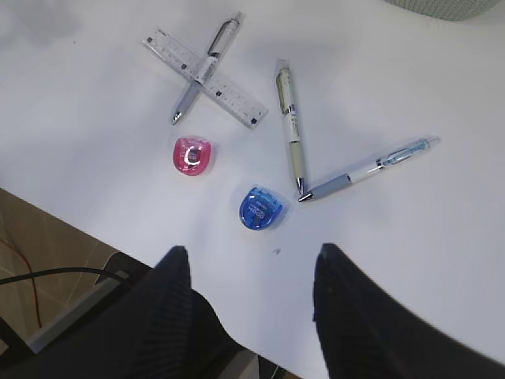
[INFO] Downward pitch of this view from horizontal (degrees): 78
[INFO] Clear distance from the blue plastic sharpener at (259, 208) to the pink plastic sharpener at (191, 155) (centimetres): 5
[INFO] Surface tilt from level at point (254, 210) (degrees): 1
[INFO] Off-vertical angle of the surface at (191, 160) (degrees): 82
